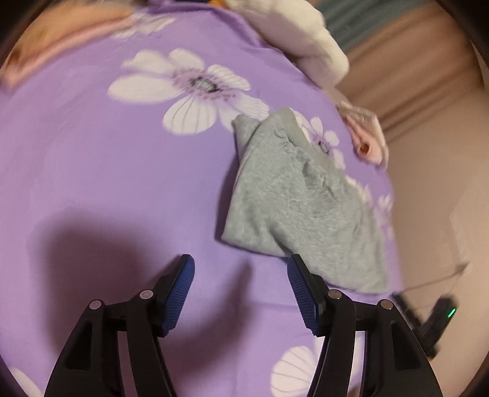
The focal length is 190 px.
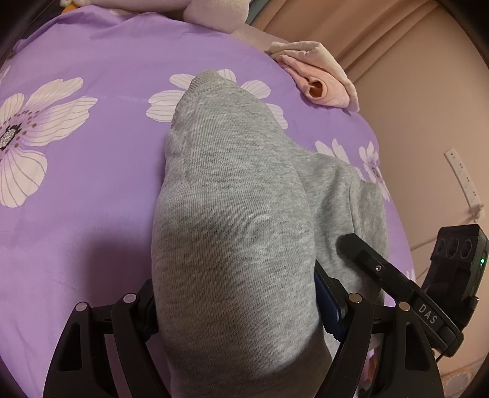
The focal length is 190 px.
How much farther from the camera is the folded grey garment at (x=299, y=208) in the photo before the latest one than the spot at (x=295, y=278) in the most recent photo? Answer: 12.7 cm
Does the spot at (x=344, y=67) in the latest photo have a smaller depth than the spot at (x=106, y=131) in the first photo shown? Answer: no
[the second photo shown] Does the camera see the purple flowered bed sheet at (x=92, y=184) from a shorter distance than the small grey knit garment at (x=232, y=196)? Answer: no
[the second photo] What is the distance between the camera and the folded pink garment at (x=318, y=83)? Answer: 36.6 cm
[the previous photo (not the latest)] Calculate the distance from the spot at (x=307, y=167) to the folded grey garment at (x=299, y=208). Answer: 7.3 cm
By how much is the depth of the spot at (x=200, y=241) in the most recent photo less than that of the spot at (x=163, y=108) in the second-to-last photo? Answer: 8.1 cm
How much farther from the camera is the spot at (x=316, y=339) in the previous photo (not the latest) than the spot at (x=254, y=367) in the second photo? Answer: 9.7 cm
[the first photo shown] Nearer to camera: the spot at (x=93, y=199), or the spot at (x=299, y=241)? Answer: the spot at (x=93, y=199)
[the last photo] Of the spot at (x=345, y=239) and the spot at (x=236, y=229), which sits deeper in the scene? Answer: the spot at (x=345, y=239)
